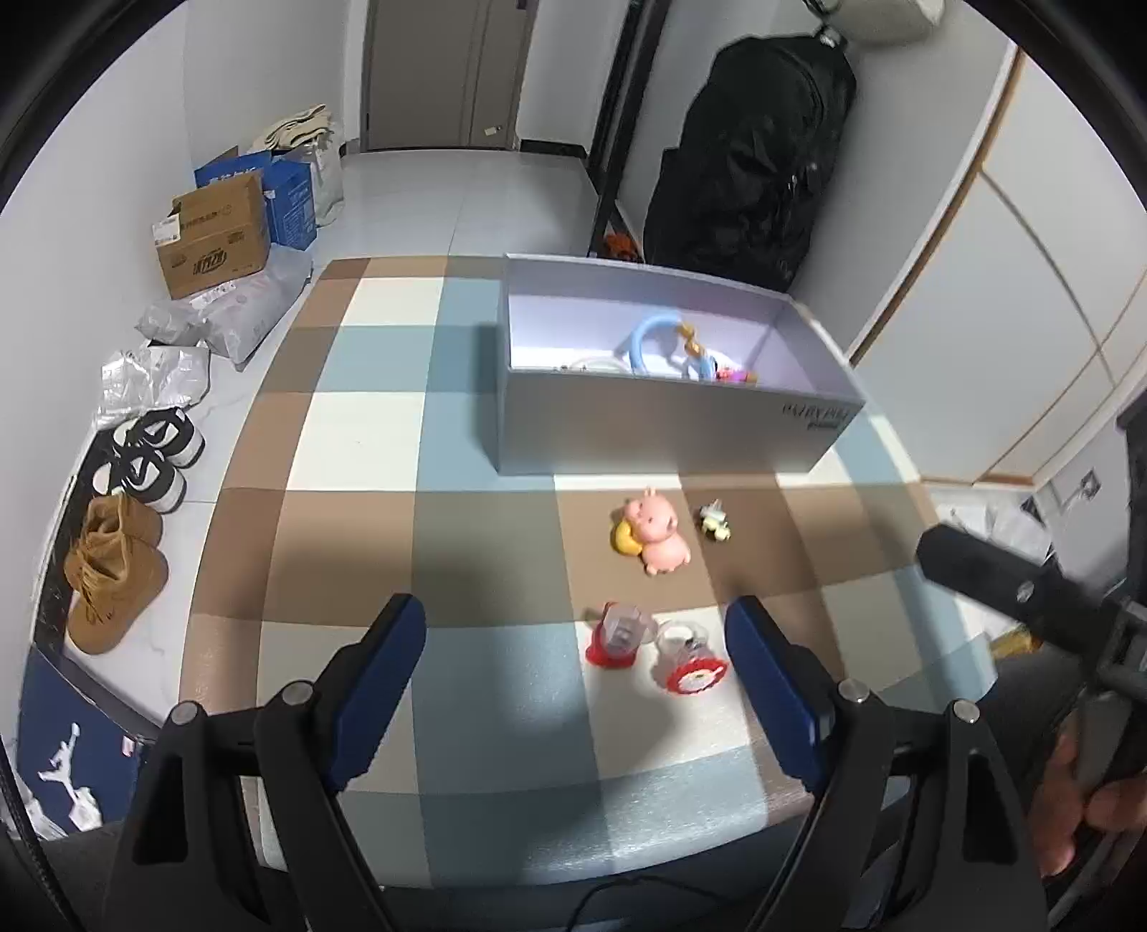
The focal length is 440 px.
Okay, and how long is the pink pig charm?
0.03 meters
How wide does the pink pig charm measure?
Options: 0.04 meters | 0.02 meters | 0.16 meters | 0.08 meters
0.02 meters
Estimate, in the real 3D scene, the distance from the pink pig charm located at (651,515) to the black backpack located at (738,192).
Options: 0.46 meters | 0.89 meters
0.46 meters
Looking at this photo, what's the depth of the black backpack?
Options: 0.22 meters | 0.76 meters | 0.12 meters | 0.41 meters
0.41 meters
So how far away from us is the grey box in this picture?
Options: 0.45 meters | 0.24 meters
0.24 meters
